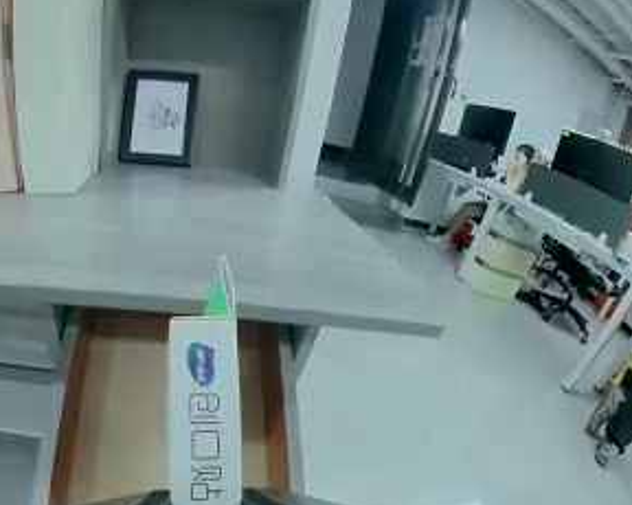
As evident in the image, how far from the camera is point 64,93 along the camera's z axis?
262 millimetres

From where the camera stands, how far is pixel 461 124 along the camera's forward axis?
3194 millimetres

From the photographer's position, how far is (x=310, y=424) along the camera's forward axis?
39.07 inches

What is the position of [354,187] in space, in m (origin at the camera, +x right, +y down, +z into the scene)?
(0.395, -0.655, 3.602)

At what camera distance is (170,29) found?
0.469m

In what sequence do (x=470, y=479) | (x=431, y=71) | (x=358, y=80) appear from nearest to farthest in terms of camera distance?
(x=470, y=479) → (x=431, y=71) → (x=358, y=80)

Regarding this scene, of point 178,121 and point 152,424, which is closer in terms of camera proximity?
point 152,424

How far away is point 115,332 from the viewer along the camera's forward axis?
28.2 cm

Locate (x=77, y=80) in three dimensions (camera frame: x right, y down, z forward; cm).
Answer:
(-22.9, -20.0, 28.6)

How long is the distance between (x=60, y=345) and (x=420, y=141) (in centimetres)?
333.9

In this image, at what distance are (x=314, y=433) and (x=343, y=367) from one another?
14.85 inches

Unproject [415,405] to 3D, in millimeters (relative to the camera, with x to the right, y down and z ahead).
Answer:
(419, 568, 1263)

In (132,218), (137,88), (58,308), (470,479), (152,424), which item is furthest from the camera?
(470,479)

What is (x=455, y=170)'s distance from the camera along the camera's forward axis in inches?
120.38

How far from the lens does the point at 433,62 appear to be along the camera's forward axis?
300.1 centimetres

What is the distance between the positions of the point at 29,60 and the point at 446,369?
175.3 cm

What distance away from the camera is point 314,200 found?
1.614ft

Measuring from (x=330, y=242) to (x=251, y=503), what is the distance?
273 mm

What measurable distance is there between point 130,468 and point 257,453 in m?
0.116

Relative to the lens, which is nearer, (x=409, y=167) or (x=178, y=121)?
(x=178, y=121)

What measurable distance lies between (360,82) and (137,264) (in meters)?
4.048

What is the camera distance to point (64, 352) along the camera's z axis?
0.652 ft

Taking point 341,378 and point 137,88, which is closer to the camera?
point 137,88
